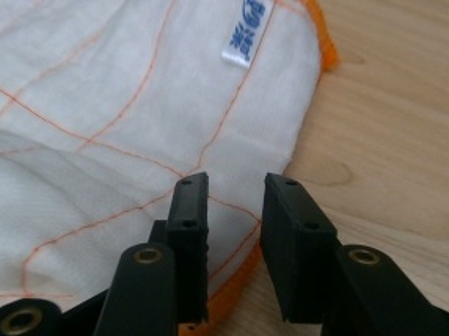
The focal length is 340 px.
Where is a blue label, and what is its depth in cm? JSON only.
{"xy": [247, 29], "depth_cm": 15.7}
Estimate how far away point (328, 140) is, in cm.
14.5
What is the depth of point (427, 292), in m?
0.117
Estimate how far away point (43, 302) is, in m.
0.062
